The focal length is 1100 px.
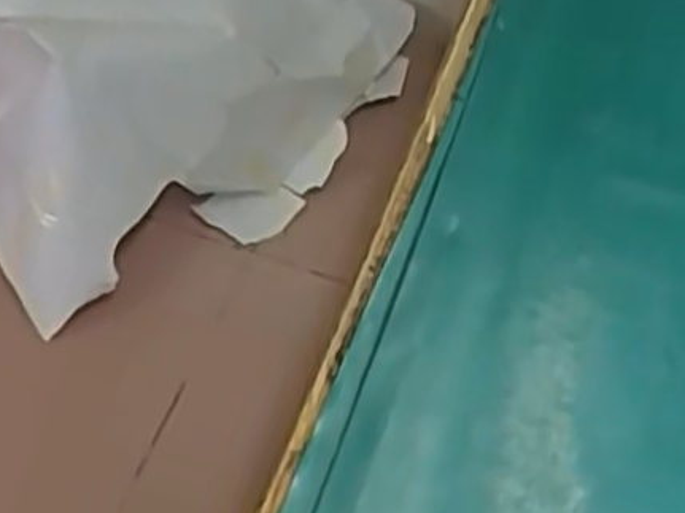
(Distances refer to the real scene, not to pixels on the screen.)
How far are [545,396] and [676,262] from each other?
0.078m

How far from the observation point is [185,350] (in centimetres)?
119.1

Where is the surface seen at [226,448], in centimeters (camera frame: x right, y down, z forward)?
(-11.8, 19.6, 113.6)

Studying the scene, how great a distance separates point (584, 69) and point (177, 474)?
0.799 m

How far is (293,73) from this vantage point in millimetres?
1345

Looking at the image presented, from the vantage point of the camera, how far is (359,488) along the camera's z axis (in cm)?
34.3

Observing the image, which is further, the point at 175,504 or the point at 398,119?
the point at 398,119

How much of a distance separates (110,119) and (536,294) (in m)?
0.906

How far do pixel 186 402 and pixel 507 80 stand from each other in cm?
78.5

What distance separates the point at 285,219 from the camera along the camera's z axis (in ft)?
4.394

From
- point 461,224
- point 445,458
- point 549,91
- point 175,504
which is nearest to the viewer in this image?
point 445,458

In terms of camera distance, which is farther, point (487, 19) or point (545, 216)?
point (487, 19)

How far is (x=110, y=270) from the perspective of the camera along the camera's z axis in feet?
4.076

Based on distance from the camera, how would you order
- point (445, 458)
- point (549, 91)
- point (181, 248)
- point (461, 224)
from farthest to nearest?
1. point (181, 248)
2. point (549, 91)
3. point (461, 224)
4. point (445, 458)

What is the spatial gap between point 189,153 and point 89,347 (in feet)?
0.798

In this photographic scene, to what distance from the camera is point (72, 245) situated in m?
1.243

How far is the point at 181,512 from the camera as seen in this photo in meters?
1.134

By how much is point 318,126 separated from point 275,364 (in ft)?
1.100

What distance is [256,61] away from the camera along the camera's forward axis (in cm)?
131.1

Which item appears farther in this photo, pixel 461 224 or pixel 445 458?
pixel 461 224

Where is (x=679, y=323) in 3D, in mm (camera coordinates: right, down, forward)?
(119, 24, 386)

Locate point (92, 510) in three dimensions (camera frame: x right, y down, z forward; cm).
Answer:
(-26.1, 26.6, 116.8)

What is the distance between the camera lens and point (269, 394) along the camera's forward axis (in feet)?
3.792
